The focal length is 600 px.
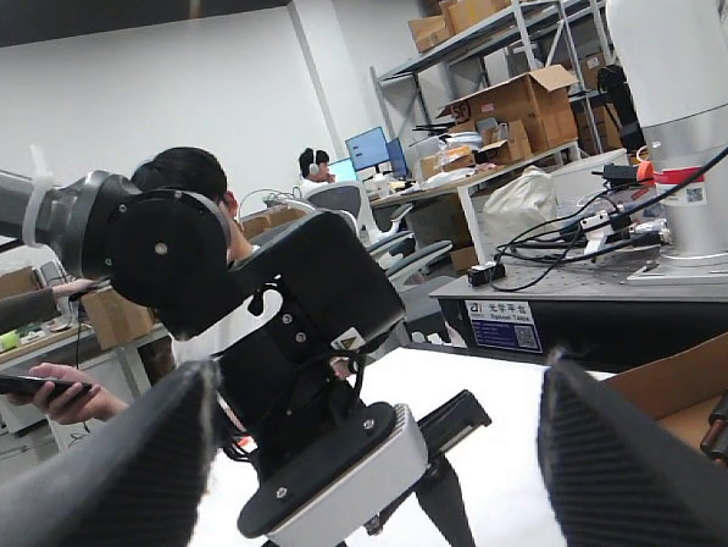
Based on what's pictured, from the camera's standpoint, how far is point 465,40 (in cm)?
394.6

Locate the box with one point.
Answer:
(693, 375)

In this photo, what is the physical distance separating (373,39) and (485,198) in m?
1.924

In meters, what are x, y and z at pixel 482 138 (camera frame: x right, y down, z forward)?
(0.715, -0.814, 3.553)

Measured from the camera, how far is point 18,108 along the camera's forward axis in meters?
3.449

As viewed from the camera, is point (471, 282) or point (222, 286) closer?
point (222, 286)

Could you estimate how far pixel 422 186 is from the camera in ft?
12.110

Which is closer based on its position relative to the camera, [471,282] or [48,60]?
[471,282]

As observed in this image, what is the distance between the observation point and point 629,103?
3.501 ft

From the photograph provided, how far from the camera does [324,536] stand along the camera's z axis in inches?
9.16

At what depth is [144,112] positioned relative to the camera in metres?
3.792

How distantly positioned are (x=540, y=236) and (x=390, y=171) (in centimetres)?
356.4

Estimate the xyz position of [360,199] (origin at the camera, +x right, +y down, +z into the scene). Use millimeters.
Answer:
(-22, -445, 3572)

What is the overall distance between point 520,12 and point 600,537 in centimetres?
387.9

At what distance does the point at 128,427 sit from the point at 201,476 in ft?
0.094

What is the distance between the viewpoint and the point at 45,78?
3.526 meters

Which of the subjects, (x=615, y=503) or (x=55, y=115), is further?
(x=55, y=115)

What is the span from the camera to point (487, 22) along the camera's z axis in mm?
3618
